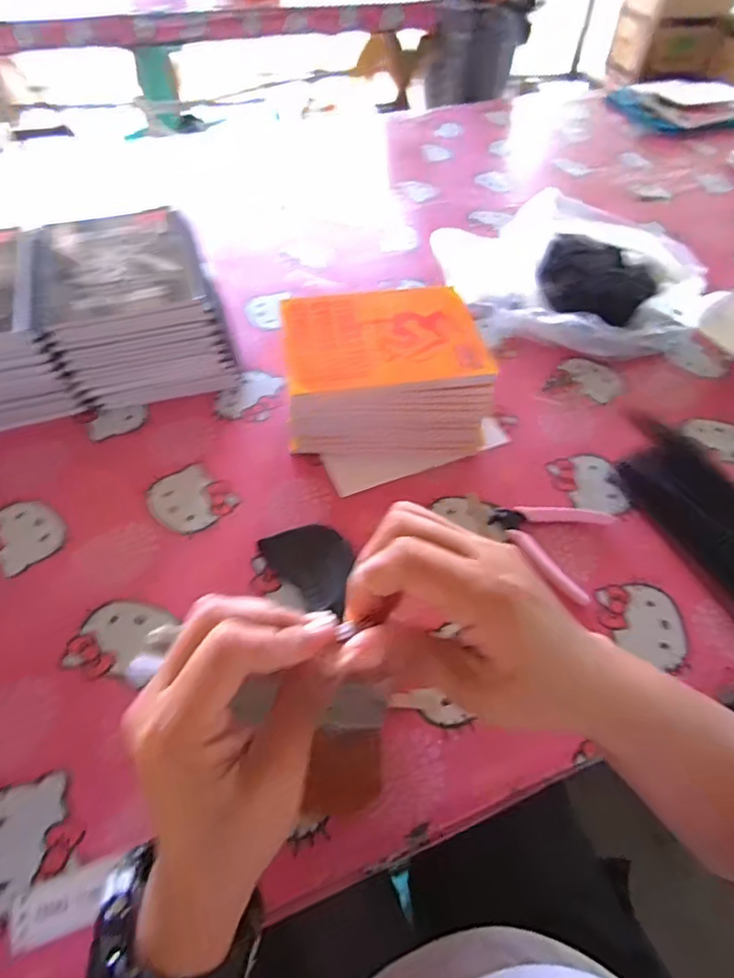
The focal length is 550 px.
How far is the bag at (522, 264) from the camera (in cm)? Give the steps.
Edge pixels: (440, 268), (729, 293)
Physical size across the view ≈ 39.3 cm
Size in the image = √((729 − 440)² + (293 − 268)²) = 290 px
Distance = focal length × physical size ÷ size in the image = 550 × 39.3 ÷ 290 = 74.5 cm
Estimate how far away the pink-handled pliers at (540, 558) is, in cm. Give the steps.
Edge pixels: (488, 521), (615, 521)
Physical size across the view ≈ 11.9 cm
Size in the image = 615 − 488 = 127 px
Distance = focal length × physical size ÷ size in the image = 550 × 11.9 ÷ 127 = 51.5 cm
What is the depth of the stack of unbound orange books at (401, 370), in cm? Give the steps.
Edge pixels: (285, 370), (497, 370)
Physical size across the view ≈ 22.4 cm
Size in the image = 497 − 285 = 212 px
Distance = focal length × physical size ÷ size in the image = 550 × 22.4 ÷ 212 = 58.1 cm
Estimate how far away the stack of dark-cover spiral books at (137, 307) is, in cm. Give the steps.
Edge pixels: (31, 315), (225, 315)
Physical size across the view ≈ 22.2 cm
Size in the image = 225 − 31 = 194 px
Distance = focal length × physical size ÷ size in the image = 550 × 22.2 ÷ 194 = 62.9 cm
